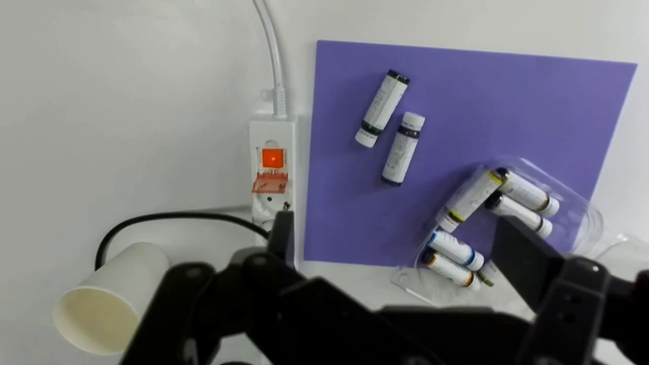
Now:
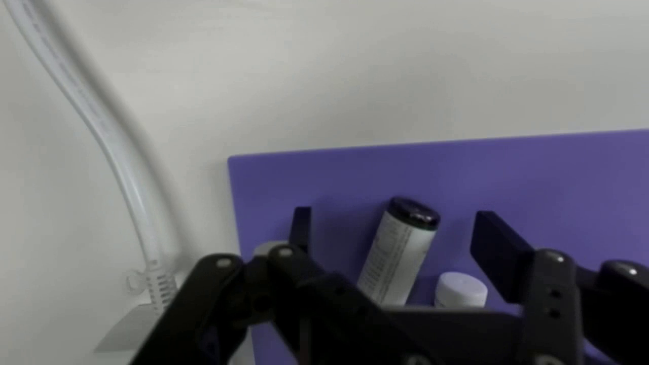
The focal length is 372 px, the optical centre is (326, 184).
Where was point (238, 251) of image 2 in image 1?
[312, 90]
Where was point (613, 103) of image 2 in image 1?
[493, 39]
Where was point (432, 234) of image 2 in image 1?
[405, 87]
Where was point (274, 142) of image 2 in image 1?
[339, 36]
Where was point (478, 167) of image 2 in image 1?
[430, 61]
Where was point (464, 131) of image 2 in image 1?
[426, 43]
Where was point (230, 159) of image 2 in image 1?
[318, 42]
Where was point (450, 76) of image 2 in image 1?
[424, 16]
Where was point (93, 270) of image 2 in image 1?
[238, 91]
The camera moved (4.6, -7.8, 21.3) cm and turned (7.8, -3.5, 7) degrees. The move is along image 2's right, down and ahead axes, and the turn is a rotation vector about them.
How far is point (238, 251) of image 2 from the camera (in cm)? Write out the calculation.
Match in image 1: (312, 90)
Lens distortion: small
Without the rotation = (312, 90) rotated by (-7.8, 3.5, -7) degrees = (327, 143)
Shift in y = 143 - 251 = -108 px
Pixels from centre = 143 - 184 = -41 px
Depth = (focal length × move down - pixels from centre × move ahead) / shift = (372 × (-7.8) - (-41) × 21.3) / (-108) = (-2901.6 - (-873.3)) / (-108) = -2028.3 / (-108) = 18.8 cm
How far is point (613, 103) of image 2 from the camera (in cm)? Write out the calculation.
Match in image 1: (493, 39)
Lens distortion: small
Without the rotation = (493, 39) rotated by (-7.8, 3.5, -7) degrees = (497, 72)
Shift in x = 497 - 613 = -116 px
Pixels from centre = 497 - 326 = 171 px
Depth = (focal length × move right - pixels from centre × move ahead) / shift = (372 × 4.6 - 171 × 21.3) / (-116) = (1711.2 - 3642.3) / (-116) = -1931.1 / (-116) = 16.6 cm
